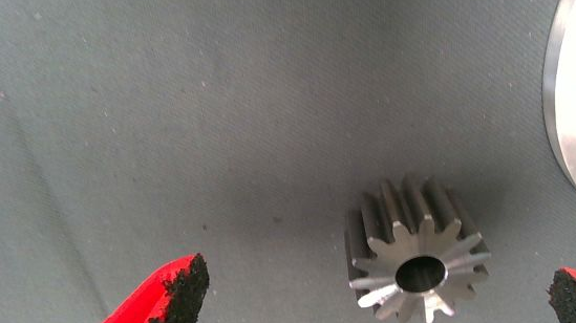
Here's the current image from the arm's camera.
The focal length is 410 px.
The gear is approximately 40 millimetres in width.
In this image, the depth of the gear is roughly 115 millimetres.
